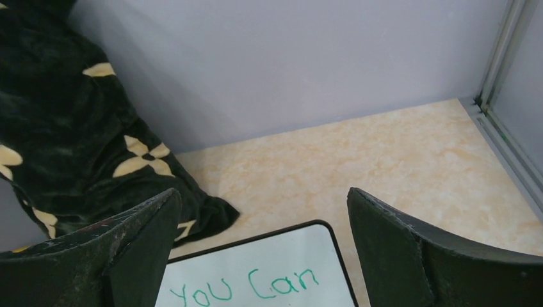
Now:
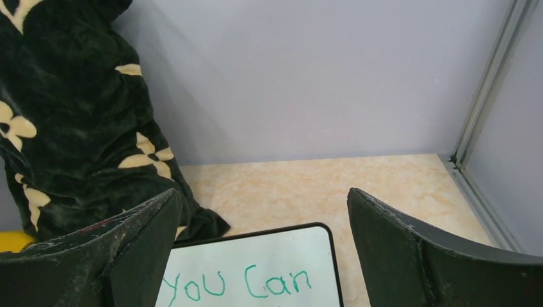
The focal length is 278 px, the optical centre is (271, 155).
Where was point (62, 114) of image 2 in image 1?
[41, 135]
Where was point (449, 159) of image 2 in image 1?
[473, 102]
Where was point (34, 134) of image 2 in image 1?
[20, 161]
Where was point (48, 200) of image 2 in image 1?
[56, 220]
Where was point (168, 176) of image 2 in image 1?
[168, 173]
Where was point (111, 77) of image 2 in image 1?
[81, 84]
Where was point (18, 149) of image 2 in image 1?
[10, 178]
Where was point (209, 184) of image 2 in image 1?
[214, 169]
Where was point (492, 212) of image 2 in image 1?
[526, 160]
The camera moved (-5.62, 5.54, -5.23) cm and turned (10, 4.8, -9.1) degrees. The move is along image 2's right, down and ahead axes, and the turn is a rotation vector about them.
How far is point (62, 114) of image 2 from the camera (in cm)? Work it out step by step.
In image 1: (41, 135)
Lens distortion: small
Corrected for the turn = (41, 135) rotated by (-10, -4.8, 9.1) degrees = (4, 143)
Parallax in x = 4 - 62 = -58 px
Pixels from centre = 4 - 271 = -267 px
Depth = (focal length · move right - pixels from centre · move ahead) / parallax = (278 · (-5.62) - (-267) · (-5.23)) / (-58) = (-1562.36 - 1396.41) / (-58) = -2958.77 / (-58) = 51.0 cm
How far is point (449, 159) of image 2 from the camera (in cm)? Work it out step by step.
In image 1: (473, 102)
Lens distortion: small
Corrected for the turn = (473, 102) rotated by (-10, -4.8, 9.1) degrees = (440, 181)
Parallax in y = 181 - 159 = 22 px
Pixels from centre = 181 - 155 = 26 px
Depth = (focal length · move down - pixels from centre · move ahead) / parallax = (278 · 5.54 - 26 · (-5.23)) / 22 = (1540.12 - (-135.98)) / 22 = 1676.1 / 22 = 76.2 cm
